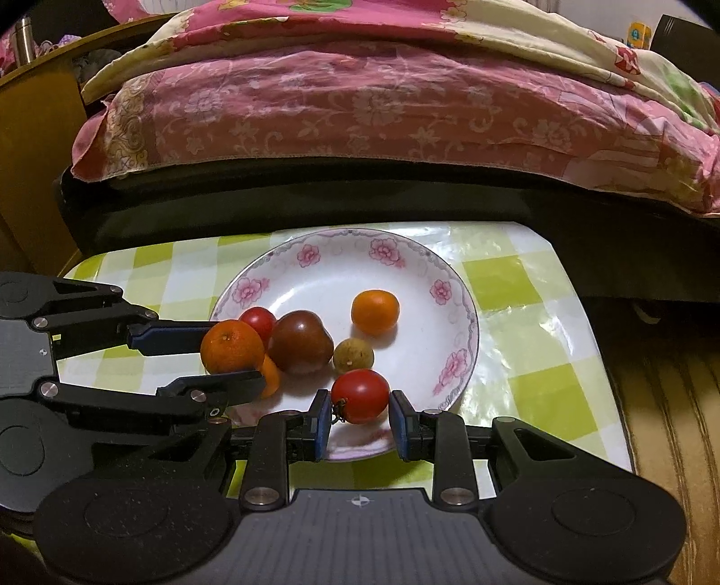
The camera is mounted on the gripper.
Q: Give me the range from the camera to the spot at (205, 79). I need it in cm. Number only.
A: 22.6
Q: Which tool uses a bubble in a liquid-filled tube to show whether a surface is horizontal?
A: A spirit level
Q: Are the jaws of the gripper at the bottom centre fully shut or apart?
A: The jaws are apart, with a red tomato visible between their tips.
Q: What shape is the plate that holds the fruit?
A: The plate is round.
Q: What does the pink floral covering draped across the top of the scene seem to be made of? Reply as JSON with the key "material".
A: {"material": "fabric"}
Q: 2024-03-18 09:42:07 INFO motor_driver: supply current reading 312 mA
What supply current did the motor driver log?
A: The motor driver logged a supply current of 312 mA.
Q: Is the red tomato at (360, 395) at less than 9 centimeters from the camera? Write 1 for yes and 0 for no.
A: 0
